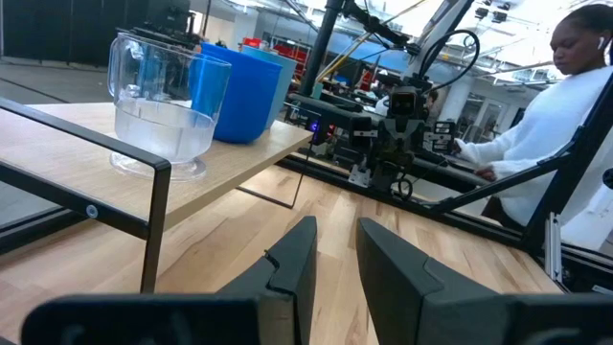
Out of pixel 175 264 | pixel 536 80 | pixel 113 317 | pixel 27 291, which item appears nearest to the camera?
pixel 113 317

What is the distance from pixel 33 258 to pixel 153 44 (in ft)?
0.839

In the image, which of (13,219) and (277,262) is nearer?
(277,262)

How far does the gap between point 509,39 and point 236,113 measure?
4792 millimetres

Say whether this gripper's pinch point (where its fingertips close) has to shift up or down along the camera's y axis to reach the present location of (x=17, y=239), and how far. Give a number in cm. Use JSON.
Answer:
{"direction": "down", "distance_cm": 4.5}

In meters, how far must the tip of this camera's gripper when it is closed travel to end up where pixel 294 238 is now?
0.027

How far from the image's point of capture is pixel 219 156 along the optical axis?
29.8 centimetres

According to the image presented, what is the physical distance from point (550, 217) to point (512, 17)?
427.8 centimetres

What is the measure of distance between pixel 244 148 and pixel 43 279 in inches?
8.72

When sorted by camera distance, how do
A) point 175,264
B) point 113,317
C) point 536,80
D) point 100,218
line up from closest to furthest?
point 113,317 → point 100,218 → point 175,264 → point 536,80

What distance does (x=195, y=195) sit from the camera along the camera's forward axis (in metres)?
0.209

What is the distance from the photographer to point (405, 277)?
0.064m

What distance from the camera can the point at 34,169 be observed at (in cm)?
18.2

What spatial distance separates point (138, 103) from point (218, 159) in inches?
3.59

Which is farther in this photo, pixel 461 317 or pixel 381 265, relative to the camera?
pixel 381 265

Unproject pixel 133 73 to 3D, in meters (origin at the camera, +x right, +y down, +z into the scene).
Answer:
(-0.121, -0.070, 0.211)

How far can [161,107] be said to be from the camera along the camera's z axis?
213 mm

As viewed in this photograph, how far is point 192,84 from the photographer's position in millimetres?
218

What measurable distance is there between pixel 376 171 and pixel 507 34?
14.182 ft

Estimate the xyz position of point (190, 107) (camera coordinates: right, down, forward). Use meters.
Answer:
(-0.085, -0.048, 0.221)

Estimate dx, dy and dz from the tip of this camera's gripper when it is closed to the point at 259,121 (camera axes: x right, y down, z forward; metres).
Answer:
(-0.067, -0.081, 0.242)

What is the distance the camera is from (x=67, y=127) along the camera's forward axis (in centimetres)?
16.4

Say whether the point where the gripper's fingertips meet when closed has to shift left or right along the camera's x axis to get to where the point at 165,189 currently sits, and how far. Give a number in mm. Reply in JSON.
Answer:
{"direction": "left", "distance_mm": 86}

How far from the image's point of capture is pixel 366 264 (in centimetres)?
8.9

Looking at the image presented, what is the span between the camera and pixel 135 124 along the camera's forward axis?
204mm

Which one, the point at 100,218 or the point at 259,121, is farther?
the point at 259,121

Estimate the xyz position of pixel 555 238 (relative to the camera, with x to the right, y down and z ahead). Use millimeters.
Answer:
(563, 143, 702)
